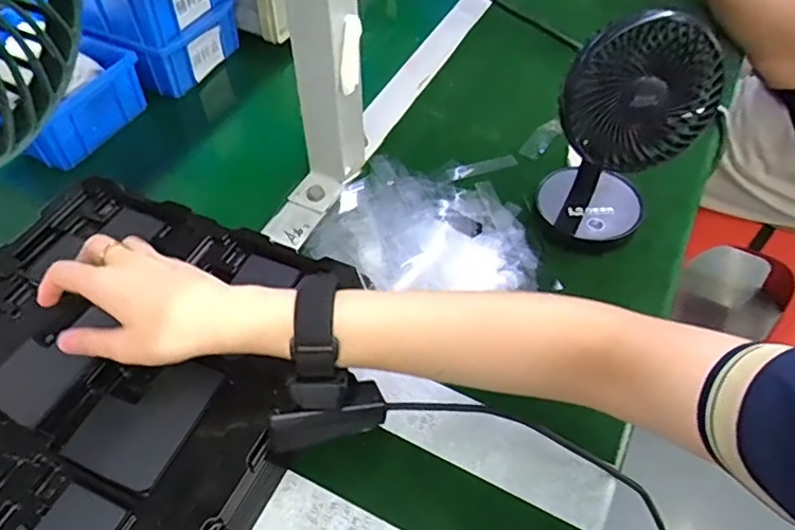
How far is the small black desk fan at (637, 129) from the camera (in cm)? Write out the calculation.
Opposite edges: (663, 9), (606, 249)
Real span ~ 19.0 cm
Apparent span = sqrt((663 - 606)**2 + (249 - 9)**2) = 247 px
Focal length ~ 590 px
Depth = focal length * real span / apparent span = 590 * 19.0 / 247 = 45.4 cm
